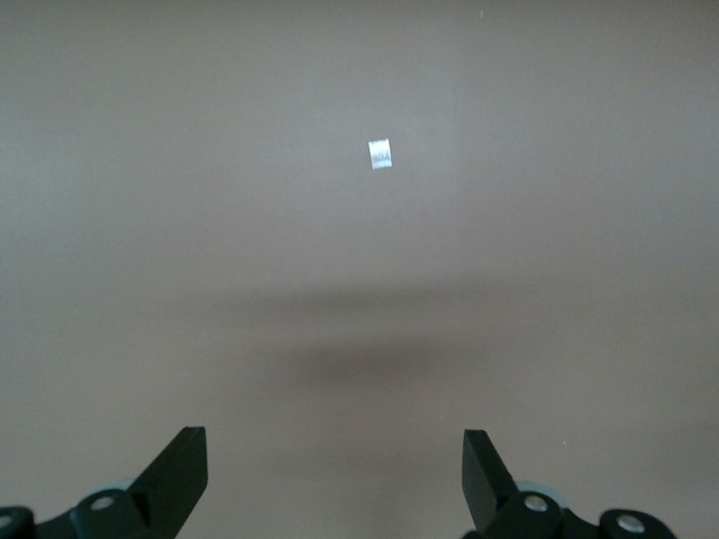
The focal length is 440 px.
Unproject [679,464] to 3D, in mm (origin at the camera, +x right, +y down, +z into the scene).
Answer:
(421, 253, 576)

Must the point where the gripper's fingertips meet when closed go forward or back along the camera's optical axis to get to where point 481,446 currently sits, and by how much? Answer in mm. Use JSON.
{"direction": "back", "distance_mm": 31}

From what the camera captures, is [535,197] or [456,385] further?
[456,385]

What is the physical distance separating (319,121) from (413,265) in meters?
0.208

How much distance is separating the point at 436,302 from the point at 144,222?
0.379 m

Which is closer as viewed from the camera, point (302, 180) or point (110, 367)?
point (302, 180)

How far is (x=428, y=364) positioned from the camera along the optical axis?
562mm

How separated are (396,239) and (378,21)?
0.254 meters

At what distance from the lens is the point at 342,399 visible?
1.876 ft

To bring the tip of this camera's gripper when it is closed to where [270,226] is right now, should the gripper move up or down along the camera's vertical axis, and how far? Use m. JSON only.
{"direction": "up", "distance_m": 0.122}

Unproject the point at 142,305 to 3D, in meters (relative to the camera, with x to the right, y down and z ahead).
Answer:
(-0.285, 0.041, 0.558)

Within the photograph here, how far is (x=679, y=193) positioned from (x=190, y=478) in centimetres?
60.6

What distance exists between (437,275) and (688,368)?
348 mm

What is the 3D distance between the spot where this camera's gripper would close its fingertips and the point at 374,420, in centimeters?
43.2

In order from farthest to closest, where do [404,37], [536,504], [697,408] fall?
[697,408] > [404,37] > [536,504]

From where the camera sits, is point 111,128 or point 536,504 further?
point 111,128

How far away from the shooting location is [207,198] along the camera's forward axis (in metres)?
0.535

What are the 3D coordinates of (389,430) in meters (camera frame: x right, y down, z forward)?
(0.035, 0.208, 0.577)

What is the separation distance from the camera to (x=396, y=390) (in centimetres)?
56.8

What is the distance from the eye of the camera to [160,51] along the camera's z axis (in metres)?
0.510

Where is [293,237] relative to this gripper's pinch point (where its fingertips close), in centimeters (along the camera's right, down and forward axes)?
(-7.5, -10.8, 37.7)

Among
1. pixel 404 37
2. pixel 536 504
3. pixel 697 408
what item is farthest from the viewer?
pixel 697 408

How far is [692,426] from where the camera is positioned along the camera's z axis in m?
0.568

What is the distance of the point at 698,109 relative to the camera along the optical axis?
0.508m

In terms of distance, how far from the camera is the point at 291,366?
22.30 inches

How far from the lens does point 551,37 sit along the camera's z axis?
499 mm

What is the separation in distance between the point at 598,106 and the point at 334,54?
0.317 meters
